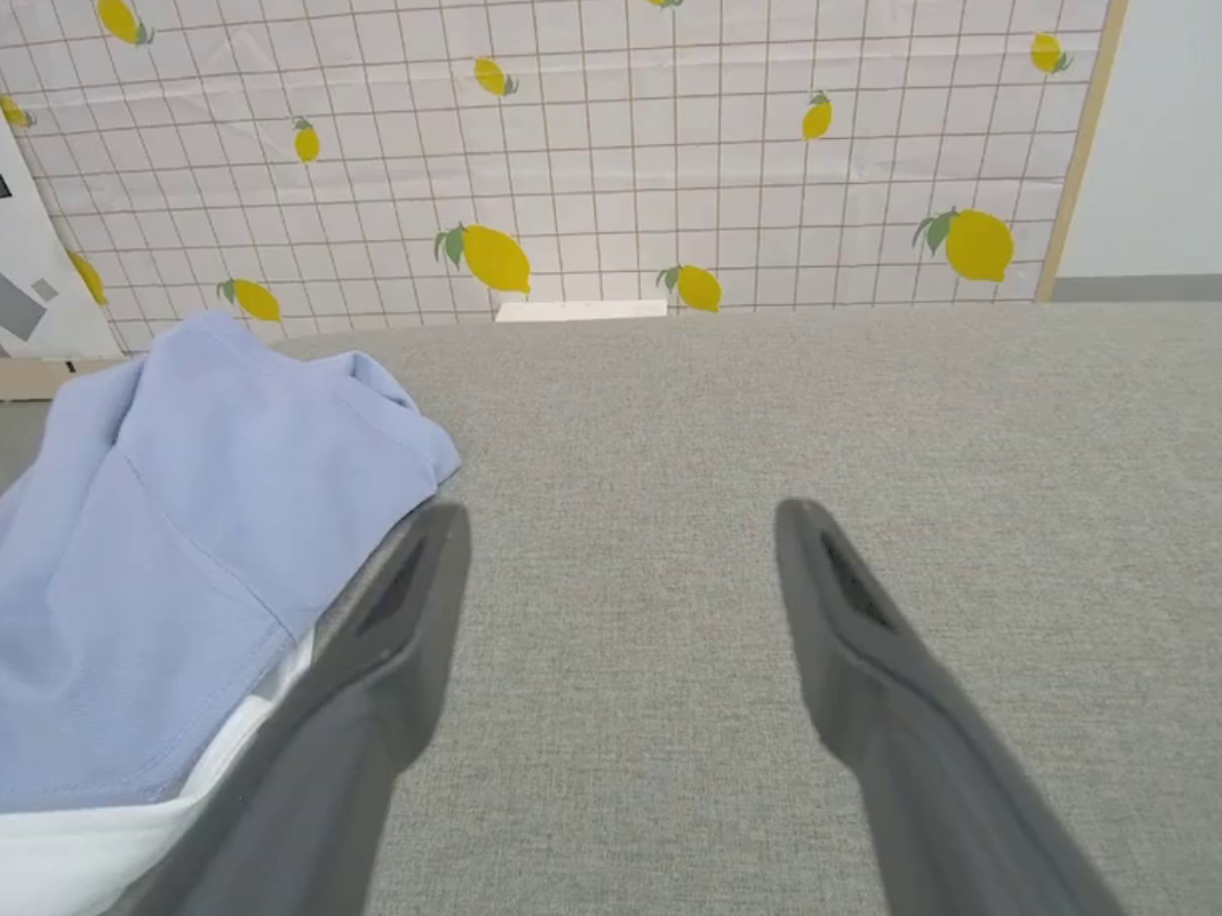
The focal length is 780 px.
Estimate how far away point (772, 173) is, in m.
0.898
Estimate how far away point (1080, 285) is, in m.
1.129
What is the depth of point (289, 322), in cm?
106.4
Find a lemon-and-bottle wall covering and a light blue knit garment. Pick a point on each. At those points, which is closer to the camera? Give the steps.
Lemon-and-bottle wall covering: at (389, 125), depth ≈ 89.6 cm
Light blue knit garment: at (98, 622), depth ≈ 22.8 cm
Depths: 22.8 < 89.6
Closer: light blue knit garment
